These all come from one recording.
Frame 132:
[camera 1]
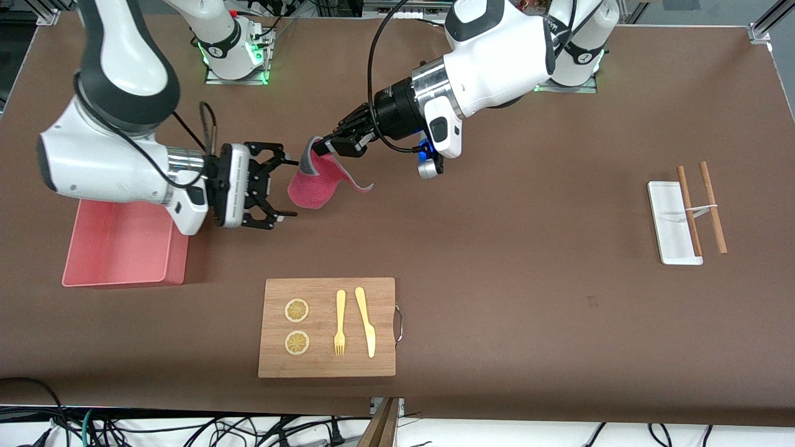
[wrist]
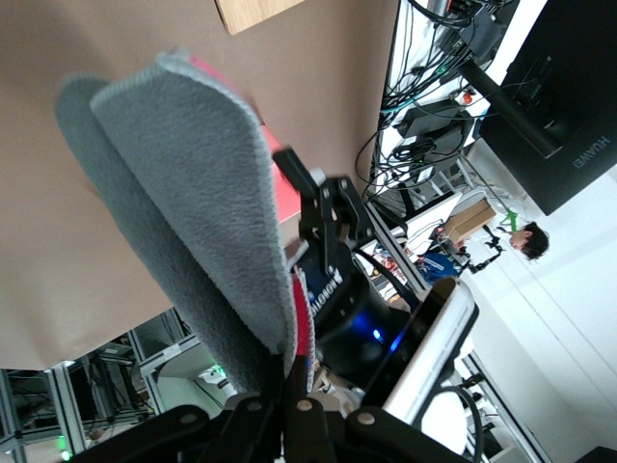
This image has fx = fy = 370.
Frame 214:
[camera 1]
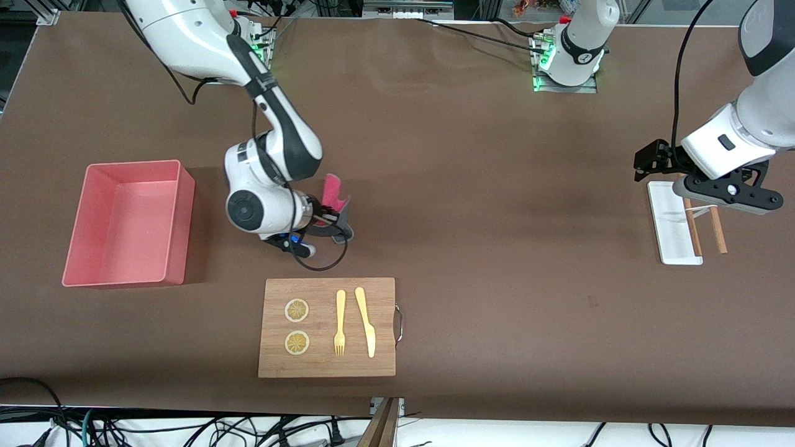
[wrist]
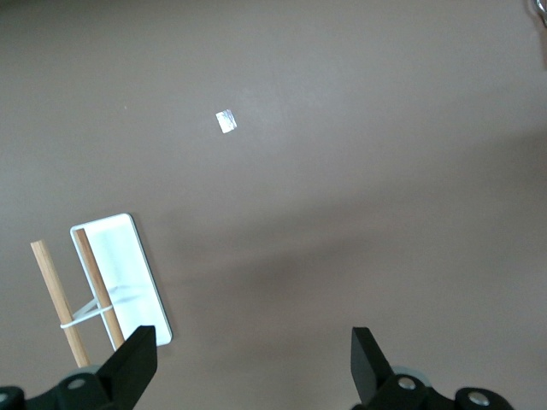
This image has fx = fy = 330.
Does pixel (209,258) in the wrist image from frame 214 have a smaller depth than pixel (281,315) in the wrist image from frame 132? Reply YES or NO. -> NO
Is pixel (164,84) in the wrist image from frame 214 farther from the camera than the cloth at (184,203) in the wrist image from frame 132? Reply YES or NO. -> YES
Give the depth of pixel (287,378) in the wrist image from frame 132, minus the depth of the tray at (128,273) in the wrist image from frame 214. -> -0.416 m
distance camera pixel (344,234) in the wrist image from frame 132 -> 0.309 m
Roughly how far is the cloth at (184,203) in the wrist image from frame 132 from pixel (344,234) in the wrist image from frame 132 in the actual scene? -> 0.178 m
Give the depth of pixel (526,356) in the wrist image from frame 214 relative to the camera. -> 0.579 m
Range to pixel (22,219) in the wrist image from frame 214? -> 0.548 m
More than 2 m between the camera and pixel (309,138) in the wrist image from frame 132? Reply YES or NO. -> NO
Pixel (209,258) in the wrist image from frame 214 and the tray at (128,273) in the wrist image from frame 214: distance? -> 0.140 m
